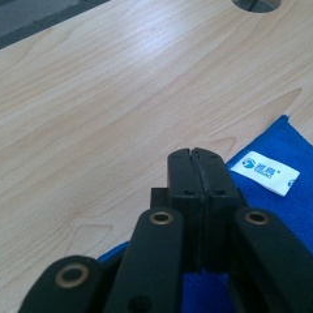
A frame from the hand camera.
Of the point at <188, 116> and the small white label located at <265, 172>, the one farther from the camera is the point at <188, 116>.
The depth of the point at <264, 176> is seven inches.
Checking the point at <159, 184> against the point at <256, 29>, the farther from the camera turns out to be the point at <256, 29>.
